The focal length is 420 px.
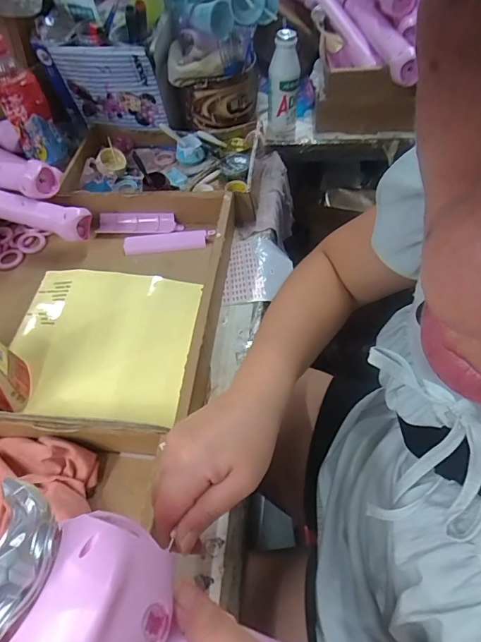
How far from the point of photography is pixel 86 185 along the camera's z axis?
2.136 ft

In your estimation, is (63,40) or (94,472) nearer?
(94,472)

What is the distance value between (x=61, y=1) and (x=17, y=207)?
34.4 cm

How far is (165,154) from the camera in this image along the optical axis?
28.71 inches

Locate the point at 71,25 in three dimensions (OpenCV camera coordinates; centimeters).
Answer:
(-25.7, -45.1, 63.6)

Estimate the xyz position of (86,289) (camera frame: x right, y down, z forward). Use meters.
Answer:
(-0.193, -0.039, 0.523)

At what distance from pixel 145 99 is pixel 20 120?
187 mm

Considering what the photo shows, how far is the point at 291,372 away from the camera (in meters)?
0.324

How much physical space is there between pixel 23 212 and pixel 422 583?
0.592 meters

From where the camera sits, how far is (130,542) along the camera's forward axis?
0.201 m

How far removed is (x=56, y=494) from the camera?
14.26 inches

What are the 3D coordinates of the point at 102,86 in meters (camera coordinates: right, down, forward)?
(-0.214, -0.364, 0.648)

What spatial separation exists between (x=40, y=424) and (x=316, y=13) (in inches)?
31.22

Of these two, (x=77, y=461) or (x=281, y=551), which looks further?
(x=281, y=551)

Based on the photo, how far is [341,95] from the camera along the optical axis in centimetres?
67.9

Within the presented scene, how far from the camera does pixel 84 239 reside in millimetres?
576

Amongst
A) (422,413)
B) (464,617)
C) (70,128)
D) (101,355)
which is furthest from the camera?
(70,128)

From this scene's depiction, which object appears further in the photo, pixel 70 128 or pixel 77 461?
pixel 70 128

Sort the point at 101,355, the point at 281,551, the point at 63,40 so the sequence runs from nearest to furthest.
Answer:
1. the point at 101,355
2. the point at 281,551
3. the point at 63,40

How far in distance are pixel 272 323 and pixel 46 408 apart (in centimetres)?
26.2

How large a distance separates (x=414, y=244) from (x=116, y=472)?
0.327 meters

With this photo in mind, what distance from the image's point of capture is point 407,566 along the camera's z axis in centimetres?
27.3

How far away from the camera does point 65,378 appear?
0.451m
